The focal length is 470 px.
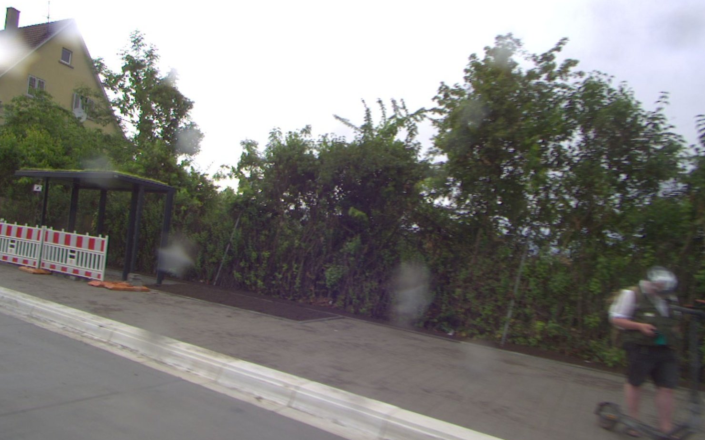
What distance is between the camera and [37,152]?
1655 cm

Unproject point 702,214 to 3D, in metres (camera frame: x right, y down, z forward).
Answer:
(5.54, -0.07, 7.88)

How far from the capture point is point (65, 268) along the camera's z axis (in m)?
10.6

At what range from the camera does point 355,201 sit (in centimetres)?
1289

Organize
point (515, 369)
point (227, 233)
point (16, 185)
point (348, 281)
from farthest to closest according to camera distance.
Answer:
point (16, 185) > point (227, 233) > point (348, 281) > point (515, 369)

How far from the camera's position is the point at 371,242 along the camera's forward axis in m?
11.9

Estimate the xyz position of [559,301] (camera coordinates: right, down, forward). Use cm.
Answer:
(403, 155, 939)

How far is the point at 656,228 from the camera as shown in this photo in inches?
360

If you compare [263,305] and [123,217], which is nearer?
[263,305]

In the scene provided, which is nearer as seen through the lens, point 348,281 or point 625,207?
point 625,207

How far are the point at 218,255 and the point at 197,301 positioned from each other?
3347mm

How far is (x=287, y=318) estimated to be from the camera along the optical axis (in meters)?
8.79

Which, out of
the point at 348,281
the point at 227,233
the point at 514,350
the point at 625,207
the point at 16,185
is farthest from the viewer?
the point at 16,185

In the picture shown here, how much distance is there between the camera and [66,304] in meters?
7.36

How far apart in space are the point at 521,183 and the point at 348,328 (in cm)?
435

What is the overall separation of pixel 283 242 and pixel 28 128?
43.7 feet

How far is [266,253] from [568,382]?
313 inches

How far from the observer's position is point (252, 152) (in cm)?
1497

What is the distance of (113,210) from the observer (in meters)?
14.7

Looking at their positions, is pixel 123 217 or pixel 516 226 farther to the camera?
pixel 123 217

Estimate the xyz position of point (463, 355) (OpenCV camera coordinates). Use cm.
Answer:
(181, 213, 770)

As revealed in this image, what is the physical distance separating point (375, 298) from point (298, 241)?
2615 mm

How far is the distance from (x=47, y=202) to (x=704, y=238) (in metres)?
17.8
